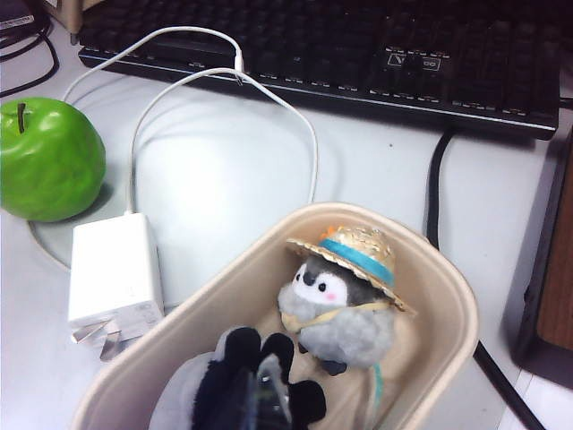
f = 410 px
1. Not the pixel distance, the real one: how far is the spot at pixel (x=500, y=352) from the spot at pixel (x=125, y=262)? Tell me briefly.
Approximately 0.213 m.
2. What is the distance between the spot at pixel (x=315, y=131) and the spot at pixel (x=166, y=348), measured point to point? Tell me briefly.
~0.217 m
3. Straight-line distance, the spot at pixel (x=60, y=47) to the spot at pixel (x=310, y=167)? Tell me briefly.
Around 0.328 m.
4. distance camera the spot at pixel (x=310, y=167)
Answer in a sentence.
I'd say 0.320 m.
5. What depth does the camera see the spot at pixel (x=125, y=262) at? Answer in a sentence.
That's 0.229 m.
